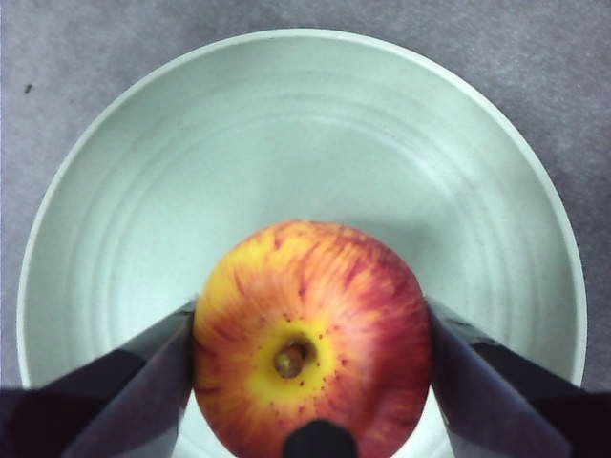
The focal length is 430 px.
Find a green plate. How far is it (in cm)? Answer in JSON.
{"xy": [287, 125], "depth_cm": 18.3}
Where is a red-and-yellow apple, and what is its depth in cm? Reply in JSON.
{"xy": [310, 325], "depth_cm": 10.5}
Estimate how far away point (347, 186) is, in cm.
17.7
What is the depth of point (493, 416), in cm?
9.1
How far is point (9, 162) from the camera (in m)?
0.206
